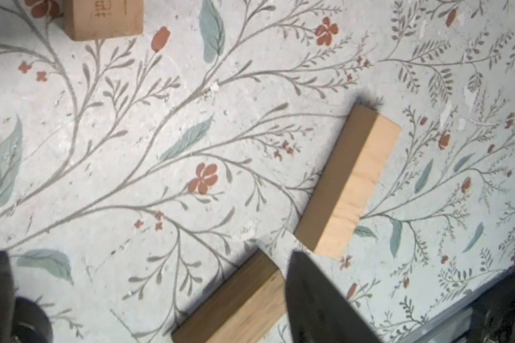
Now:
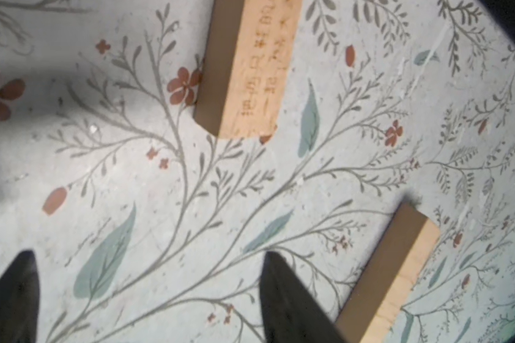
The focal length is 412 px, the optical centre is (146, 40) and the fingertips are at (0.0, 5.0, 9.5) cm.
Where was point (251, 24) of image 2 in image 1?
out of view
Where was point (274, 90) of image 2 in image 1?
out of view
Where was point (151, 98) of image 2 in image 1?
[9, 13]
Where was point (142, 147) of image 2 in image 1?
[11, 61]
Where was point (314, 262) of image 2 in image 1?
[254, 168]
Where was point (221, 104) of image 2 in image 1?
[71, 7]
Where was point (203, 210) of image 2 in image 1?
[101, 120]
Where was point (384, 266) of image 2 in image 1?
[339, 168]
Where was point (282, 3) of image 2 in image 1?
out of view
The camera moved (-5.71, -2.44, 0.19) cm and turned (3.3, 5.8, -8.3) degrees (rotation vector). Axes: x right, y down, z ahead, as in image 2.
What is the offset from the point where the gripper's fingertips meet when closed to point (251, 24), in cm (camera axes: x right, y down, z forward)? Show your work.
In image 1: out of view, so can't triangulate
Depth ≈ 12.0 cm
Right of the camera = (x - centre x) × depth / focal length = (251 - 146) × 12.0 / 412 = 3.1 cm
Down from the camera = (y - centre y) × depth / focal length = (24 - 40) × 12.0 / 412 = -0.5 cm
From the fingertips = (right, down, depth) - fingertips = (3.1, -0.5, 12.0) - (0.0, 5.0, 9.5) = (3.1, -5.5, 2.5) cm
Between the fingers? no
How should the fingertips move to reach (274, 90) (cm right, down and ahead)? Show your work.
In image 1: out of view, so can't triangulate
Depth ≈ 13.1 cm
Right of the camera = (x - centre x) × depth / focal length = (274 - 146) × 13.1 / 412 = 4.1 cm
Down from the camera = (y - centre y) × depth / focal length = (90 - 40) × 13.1 / 412 = 1.6 cm
From the fingertips = (right, down, depth) - fingertips = (4.1, 1.6, 13.1) - (0.0, 5.0, 9.5) = (4.1, -3.4, 3.6) cm
Between the fingers? no
